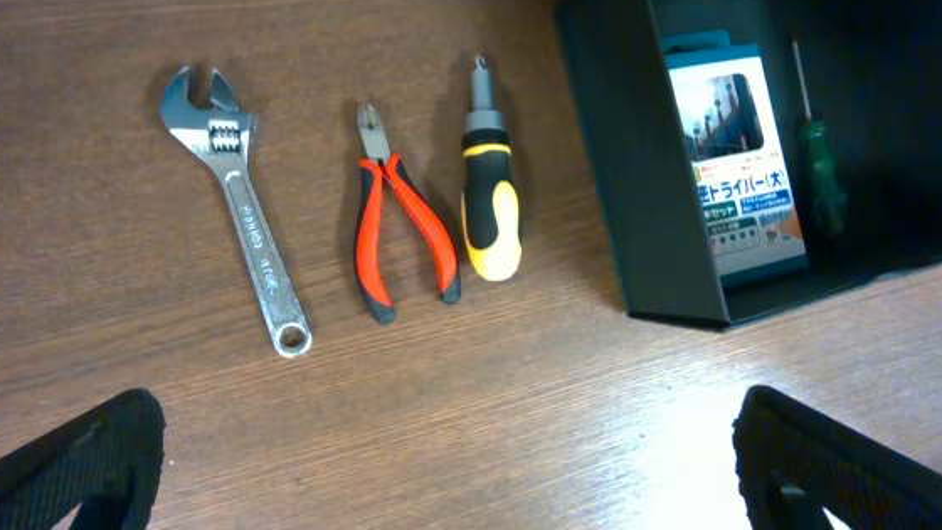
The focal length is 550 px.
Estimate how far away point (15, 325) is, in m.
0.248
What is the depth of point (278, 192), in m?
0.277
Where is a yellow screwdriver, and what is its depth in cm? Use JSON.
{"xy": [488, 201], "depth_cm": 26.9}
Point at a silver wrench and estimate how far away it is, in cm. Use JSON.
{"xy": [216, 132], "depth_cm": 26.1}
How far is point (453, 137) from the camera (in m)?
0.298
